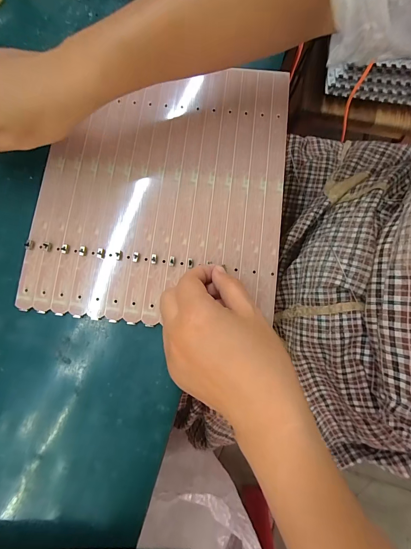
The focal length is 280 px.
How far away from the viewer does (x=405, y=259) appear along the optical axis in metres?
0.20

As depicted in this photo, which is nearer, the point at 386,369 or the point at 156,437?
the point at 386,369

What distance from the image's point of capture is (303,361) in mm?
315

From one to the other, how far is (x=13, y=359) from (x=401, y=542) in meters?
1.13

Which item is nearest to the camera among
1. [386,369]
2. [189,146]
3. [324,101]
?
[386,369]

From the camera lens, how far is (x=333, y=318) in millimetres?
282

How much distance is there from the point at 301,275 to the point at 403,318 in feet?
0.44

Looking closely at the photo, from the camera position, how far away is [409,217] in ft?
0.65

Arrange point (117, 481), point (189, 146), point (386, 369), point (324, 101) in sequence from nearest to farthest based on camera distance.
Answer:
point (386, 369)
point (117, 481)
point (189, 146)
point (324, 101)

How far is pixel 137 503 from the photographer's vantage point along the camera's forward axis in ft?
0.80

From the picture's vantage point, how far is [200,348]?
0.19 metres

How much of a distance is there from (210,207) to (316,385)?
0.732 ft

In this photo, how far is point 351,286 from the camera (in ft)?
0.91

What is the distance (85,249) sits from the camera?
0.27 meters

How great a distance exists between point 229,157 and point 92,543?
35.4cm

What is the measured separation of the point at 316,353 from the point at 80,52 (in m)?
0.34

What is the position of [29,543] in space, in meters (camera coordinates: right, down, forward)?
(-0.139, 0.210, 0.236)

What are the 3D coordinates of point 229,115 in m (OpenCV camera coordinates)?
(0.025, -0.170, 0.291)

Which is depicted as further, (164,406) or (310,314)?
(310,314)

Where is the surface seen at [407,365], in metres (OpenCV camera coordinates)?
(0.135, 0.059, 0.195)

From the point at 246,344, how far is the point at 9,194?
28.2cm

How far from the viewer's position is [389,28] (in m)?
0.19

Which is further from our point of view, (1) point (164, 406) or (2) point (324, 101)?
(2) point (324, 101)
